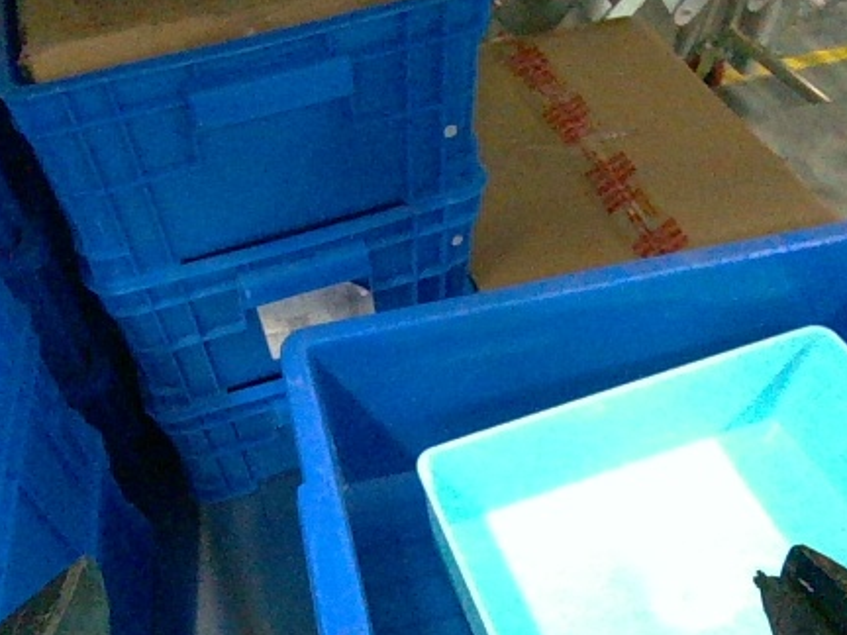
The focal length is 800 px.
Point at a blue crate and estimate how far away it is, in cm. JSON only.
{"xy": [163, 181], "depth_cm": 53.5}
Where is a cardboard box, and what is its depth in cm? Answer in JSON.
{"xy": [616, 157], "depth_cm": 87.8}
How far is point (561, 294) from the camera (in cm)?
51.7
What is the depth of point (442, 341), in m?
0.528
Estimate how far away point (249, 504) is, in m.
0.817
